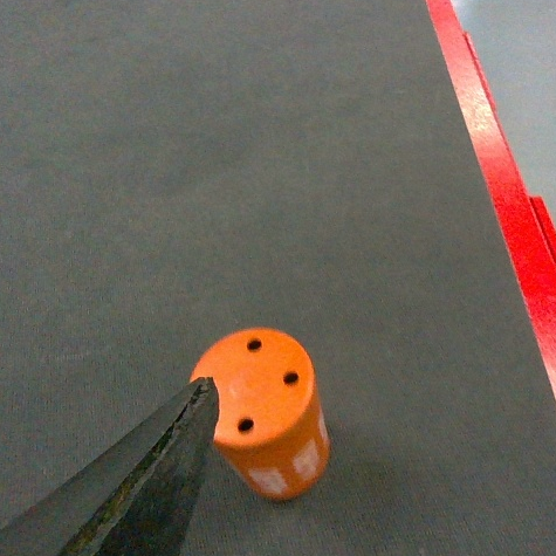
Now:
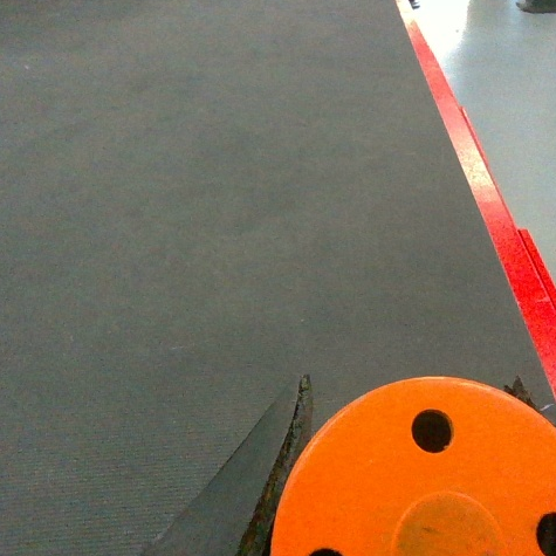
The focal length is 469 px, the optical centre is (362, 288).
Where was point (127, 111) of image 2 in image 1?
[47, 28]
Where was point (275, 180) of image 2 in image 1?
[223, 124]
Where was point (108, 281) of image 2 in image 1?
out of view
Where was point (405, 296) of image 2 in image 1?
[376, 289]
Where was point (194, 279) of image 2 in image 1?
[101, 258]
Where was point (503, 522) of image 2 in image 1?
moved
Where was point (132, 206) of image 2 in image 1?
[36, 155]
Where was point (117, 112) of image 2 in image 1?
[35, 29]
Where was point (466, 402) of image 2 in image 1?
moved
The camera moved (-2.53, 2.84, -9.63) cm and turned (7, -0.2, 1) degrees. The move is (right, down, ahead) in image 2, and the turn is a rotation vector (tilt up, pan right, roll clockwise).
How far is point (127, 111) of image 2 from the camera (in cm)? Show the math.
Match in image 1: (47, 28)
Lens distortion: small
Without the rotation = (47, 28) rotated by (-7, 0.2, -1) degrees = (63, 104)
Parallax in x = 63 - 127 = -64 px
Pixels from centre = 63 - 362 = -299 px
Depth = (focal length * move right - pixels from centre * move ahead) / parallax = (469 * (-2.53) - (-299) * (-9.63)) / (-64) = (-1186.57 - 2879.37) / (-64) = -4065.94 / (-64) = 63.5 cm
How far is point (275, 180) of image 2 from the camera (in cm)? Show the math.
Match in image 1: (223, 124)
Lens distortion: small
Without the rotation = (223, 124) rotated by (-7, 0.2, -1) degrees = (227, 188)
Parallax in x = 227 - 275 = -48 px
Pixels from centre = 227 - 362 = -135 px
Depth = (focal length * move right - pixels from centre * move ahead) / parallax = (469 * (-2.53) - (-135) * (-9.63)) / (-48) = (-1186.57 - 1300.05) / (-48) = -2486.62 / (-48) = 51.8 cm
